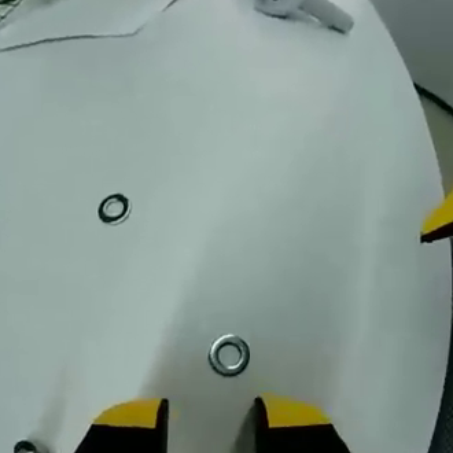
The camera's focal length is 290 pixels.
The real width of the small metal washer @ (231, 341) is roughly 1.9 cm.
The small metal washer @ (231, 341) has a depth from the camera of 13.7 cm.
